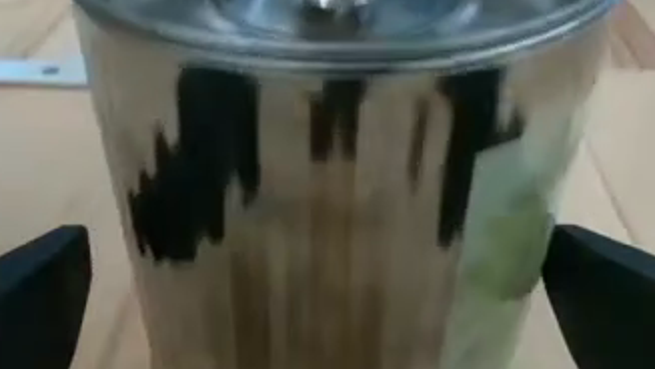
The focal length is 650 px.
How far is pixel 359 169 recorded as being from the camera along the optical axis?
76 millimetres

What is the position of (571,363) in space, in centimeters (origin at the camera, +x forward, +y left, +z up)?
(15.4, -5.5, -4.0)

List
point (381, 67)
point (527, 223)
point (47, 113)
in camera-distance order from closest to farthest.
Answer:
point (381, 67) < point (527, 223) < point (47, 113)

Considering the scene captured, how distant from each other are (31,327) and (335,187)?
44 millimetres

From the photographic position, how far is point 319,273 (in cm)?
8.6

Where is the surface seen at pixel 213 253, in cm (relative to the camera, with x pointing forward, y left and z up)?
(8.8, 1.6, -0.9)

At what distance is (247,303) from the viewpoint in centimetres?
9.1

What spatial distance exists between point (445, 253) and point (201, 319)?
0.038 m

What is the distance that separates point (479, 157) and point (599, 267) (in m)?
0.031

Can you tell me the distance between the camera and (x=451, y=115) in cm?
7.4

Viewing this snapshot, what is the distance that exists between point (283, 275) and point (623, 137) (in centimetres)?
17.8

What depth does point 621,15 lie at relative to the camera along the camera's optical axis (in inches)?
12.15

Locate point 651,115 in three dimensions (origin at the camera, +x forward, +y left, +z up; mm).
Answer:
(238, -113, 25)

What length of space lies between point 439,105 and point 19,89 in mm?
224

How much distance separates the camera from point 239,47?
69 millimetres

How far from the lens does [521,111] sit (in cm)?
7.9

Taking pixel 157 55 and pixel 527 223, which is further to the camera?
pixel 527 223

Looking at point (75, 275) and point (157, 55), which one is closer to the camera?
point (157, 55)

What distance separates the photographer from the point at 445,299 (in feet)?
0.305

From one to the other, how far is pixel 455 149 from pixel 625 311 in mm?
36

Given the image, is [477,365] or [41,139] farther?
[41,139]

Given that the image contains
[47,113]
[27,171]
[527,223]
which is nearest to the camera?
[527,223]

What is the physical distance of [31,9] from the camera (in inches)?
12.22
